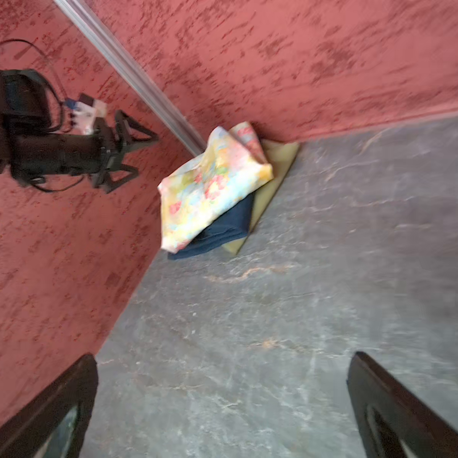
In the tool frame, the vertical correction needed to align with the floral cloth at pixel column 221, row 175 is 3.9 centimeters down.
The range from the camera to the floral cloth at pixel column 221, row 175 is 44.1 centimeters.
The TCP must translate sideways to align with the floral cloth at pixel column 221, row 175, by 0.2 centimeters right.
